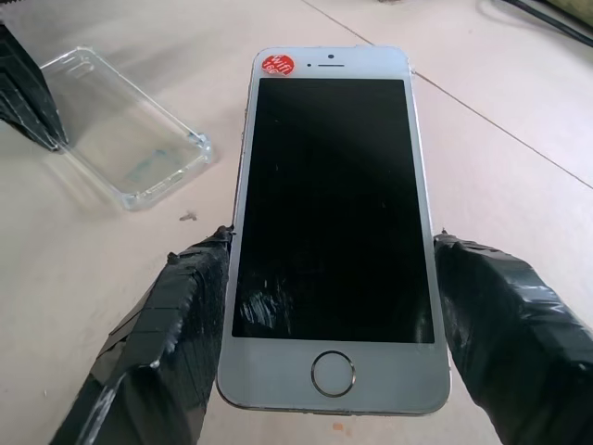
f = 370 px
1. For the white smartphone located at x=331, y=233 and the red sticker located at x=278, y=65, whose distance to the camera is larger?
the red sticker
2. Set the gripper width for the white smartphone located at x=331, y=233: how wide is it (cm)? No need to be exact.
5 cm
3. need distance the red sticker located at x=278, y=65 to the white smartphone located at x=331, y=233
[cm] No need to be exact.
7 cm
